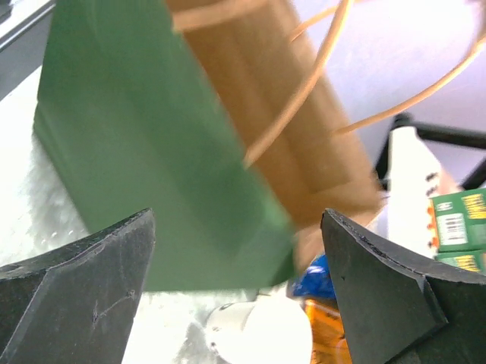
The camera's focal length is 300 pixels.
whats the distance gripper tips -> the white paper cup @ [263, 331] 8.2 inches
